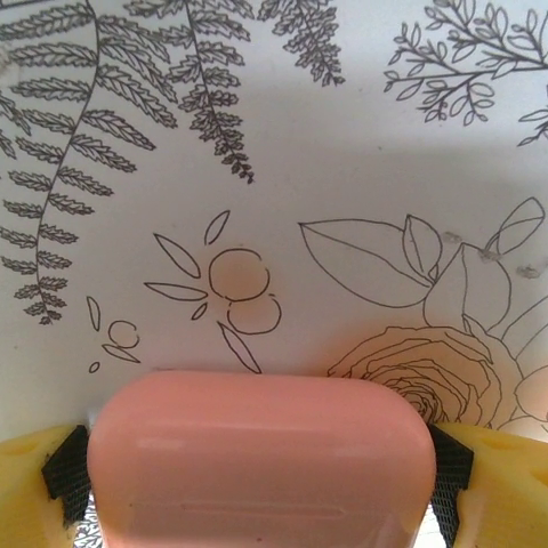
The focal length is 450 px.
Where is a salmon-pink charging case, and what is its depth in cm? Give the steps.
Position in the image: (207, 459)
Opposite edges: (88, 459), (434, 459)
Span in pixels = 434 - 88 = 346 px
Actual span ≈ 5.9 cm
Depth = focal length · actual span / span in pixels = 450 · 5.9 / 346 = 7.7 cm
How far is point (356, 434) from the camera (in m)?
0.072
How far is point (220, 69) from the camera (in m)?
0.065
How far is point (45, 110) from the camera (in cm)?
6.7
